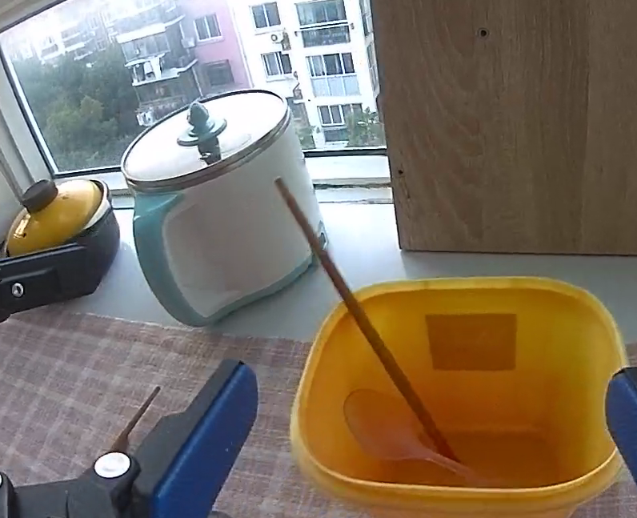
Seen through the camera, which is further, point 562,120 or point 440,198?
point 440,198

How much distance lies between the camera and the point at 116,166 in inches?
29.40

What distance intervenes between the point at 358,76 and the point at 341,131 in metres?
0.077

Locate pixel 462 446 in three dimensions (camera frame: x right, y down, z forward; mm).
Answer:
(94, 131, 313)

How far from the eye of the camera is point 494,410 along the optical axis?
30.2 centimetres

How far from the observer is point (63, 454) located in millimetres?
391

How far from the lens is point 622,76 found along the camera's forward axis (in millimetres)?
312

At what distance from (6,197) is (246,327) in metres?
0.583

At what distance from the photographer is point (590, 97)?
33.2 centimetres

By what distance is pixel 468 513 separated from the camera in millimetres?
162

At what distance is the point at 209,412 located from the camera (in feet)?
0.318

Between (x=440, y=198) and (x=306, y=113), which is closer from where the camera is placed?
(x=440, y=198)

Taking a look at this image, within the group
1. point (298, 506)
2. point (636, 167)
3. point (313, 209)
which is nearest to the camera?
point (298, 506)

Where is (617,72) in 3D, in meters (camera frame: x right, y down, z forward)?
(0.228, -0.147, 0.312)

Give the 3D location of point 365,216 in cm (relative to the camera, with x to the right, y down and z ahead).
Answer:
(5.1, -4.7, 53.9)

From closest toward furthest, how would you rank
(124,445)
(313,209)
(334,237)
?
(124,445)
(313,209)
(334,237)

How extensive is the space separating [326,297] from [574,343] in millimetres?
266

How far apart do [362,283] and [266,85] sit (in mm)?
281

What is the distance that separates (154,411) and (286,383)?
127 millimetres

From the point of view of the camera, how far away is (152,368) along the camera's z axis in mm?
445

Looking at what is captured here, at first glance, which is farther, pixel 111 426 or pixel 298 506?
pixel 111 426

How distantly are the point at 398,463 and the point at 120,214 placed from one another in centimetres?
55.1

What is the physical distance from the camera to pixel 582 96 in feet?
1.095
